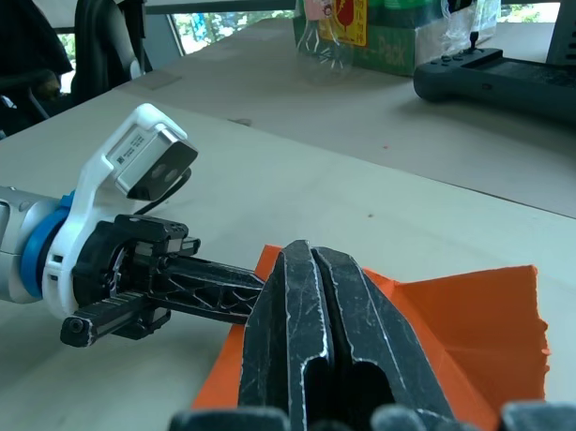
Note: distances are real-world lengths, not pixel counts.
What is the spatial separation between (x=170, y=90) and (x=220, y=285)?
1.554ft

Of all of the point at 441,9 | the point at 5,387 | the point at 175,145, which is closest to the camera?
the point at 175,145

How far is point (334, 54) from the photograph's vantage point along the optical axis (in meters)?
0.461

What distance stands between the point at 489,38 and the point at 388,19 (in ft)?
0.557

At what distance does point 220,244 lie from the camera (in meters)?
0.274

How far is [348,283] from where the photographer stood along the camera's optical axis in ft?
0.245

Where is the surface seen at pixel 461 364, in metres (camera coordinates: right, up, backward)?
(0.083, -0.071, -0.175)

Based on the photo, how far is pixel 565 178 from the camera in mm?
260

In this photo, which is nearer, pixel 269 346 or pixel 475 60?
pixel 269 346

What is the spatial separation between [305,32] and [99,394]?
0.453 metres

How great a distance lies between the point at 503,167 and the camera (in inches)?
11.06

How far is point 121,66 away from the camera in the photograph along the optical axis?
2.616 feet

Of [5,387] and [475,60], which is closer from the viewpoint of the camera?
[5,387]

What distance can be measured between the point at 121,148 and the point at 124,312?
0.251 ft

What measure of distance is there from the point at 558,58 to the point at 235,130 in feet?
1.073

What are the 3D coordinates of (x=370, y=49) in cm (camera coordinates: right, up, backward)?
(10.1, 20.4, -44.7)

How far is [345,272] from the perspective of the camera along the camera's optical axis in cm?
7.8

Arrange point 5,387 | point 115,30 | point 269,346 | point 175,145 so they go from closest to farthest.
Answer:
point 269,346 < point 175,145 < point 5,387 < point 115,30

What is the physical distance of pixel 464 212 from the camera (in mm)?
253

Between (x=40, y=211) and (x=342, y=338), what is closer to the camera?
(x=342, y=338)

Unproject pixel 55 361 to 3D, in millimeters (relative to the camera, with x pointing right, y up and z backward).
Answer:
(-144, -90, -226)

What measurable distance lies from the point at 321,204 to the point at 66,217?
0.172 meters

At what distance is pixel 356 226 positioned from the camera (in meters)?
0.263
